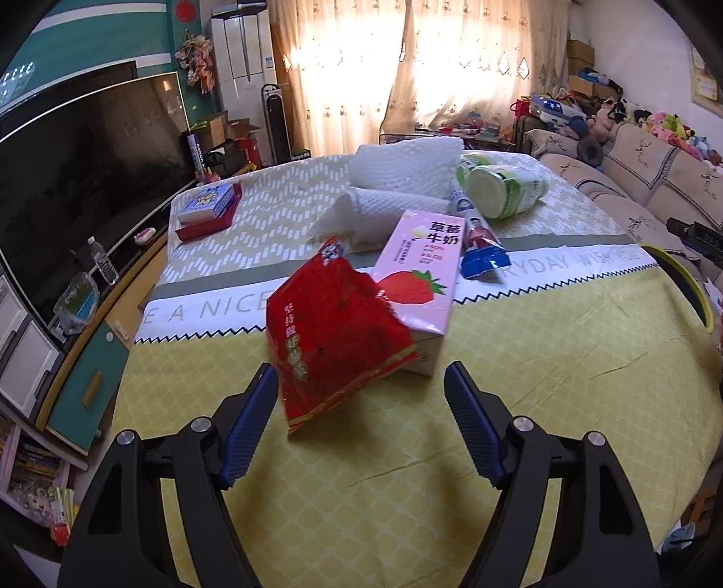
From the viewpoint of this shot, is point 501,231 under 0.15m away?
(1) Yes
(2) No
(2)
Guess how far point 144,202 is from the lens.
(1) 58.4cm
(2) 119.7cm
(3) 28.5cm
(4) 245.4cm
(2)
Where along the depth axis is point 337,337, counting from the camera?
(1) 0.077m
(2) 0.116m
(2)
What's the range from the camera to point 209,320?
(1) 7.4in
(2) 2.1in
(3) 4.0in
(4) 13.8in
(1)
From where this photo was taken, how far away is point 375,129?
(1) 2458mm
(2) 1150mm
(1)
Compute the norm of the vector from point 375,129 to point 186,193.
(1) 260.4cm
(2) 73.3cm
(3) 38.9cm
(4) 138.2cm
(1)
